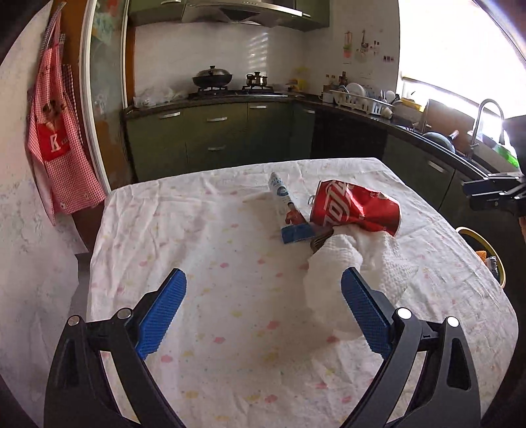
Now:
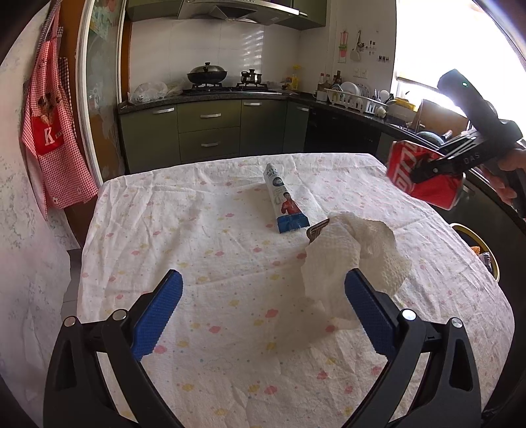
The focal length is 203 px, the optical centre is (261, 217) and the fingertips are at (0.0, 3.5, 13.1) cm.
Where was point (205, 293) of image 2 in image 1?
[210, 305]
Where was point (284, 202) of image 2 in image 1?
[289, 212]
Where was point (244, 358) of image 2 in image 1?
[246, 368]
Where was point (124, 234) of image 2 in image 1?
[132, 245]
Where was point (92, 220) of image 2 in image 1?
[99, 231]
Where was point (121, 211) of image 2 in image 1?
[128, 222]
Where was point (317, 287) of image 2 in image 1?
[319, 299]
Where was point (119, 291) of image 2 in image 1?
[126, 301]
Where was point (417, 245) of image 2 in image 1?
[422, 253]
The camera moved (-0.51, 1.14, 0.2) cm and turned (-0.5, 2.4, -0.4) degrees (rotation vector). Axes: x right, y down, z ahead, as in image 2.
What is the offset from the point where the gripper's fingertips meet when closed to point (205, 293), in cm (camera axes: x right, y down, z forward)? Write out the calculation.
Match in image 1: (210, 305)
Lens distortion: too large to triangulate
Depth: about 16.9 cm
Right of the camera: about -5.0 cm
Down from the camera: about 6.9 cm
From the fingertips = (right, down, depth) - fingertips = (-5.0, 6.9, 16.9) - (0.0, 3.5, 13.1) = (-5.0, 3.4, 3.8) cm
Would the fingertips close on that exact spot? no
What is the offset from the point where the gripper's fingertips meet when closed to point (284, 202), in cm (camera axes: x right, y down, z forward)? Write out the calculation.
Match in image 1: (289, 212)
Lens distortion: small
With the camera's turn undone = (289, 212) rotated by (0.5, -2.4, 0.4) degrees = (280, 210)
Disparity in y = 210 - 202 = 8 px, too small to triangulate
Depth: about 25.7 cm
Right of the camera = (x - centre x) * depth / focal length = (284 - 261) * 25.7 / 203 = 2.9 cm
Down from the camera = (y - centre y) * depth / focal length = (202 - 217) * 25.7 / 203 = -1.9 cm
From the fingertips = (right, down, depth) - fingertips = (2.9, -1.9, 25.7) - (0.0, 3.5, 13.1) = (2.9, -5.4, 12.6) cm
Would the fingertips close on that exact spot? no
